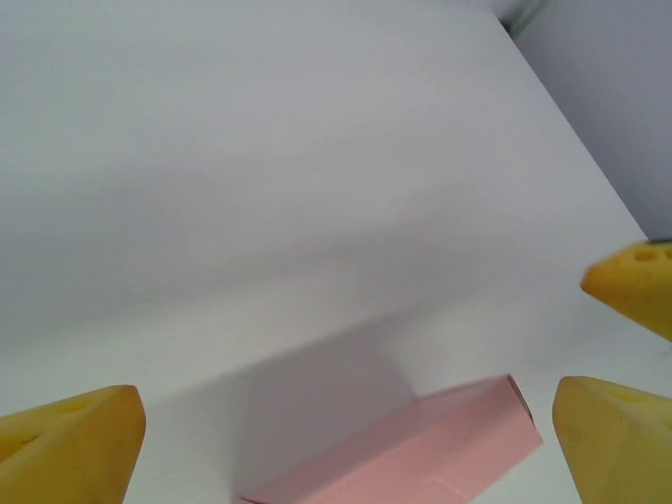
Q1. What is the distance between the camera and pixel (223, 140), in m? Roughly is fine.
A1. 0.35 m

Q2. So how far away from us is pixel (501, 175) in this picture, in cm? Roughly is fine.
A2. 51 cm

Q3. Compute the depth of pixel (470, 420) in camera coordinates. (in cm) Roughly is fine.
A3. 22 cm

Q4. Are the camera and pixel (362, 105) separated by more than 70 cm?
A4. no

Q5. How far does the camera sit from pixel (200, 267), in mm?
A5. 295 mm

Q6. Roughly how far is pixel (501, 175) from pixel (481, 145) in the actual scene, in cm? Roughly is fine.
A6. 5 cm

